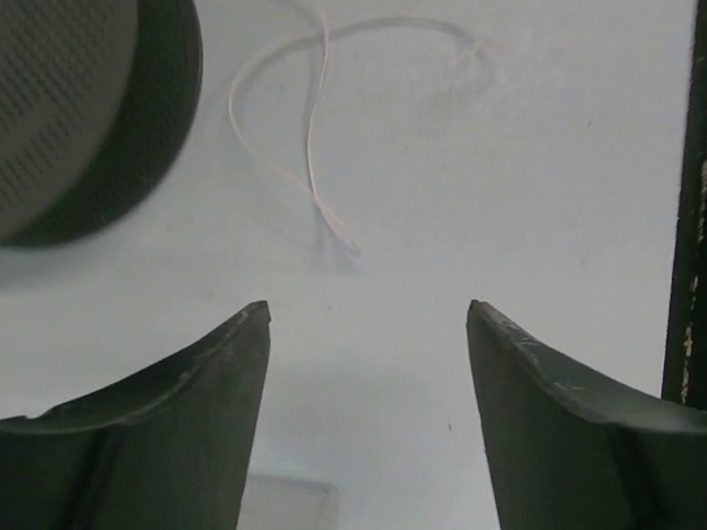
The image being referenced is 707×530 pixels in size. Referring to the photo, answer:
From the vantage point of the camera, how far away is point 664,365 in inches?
9.75

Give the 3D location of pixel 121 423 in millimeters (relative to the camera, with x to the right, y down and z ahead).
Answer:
(-30, 21, 68)

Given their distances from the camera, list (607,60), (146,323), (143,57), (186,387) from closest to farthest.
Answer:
(186,387)
(143,57)
(607,60)
(146,323)

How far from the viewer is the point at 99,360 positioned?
282 millimetres

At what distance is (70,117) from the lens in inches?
8.05

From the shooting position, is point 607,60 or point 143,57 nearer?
point 143,57

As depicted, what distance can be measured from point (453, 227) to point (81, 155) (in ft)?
0.553

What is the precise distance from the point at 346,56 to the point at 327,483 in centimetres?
22.2

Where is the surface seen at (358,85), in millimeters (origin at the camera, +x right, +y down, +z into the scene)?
(3, -91, 256)

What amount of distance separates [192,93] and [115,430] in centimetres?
23.2

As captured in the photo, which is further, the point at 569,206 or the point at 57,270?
the point at 57,270

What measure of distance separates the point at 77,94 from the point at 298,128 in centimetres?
10.0

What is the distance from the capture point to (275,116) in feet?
0.859

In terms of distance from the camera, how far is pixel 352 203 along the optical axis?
26.0 centimetres

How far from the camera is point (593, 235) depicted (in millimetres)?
247

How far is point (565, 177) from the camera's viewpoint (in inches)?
9.70

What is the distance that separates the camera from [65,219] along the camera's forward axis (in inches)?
10.89
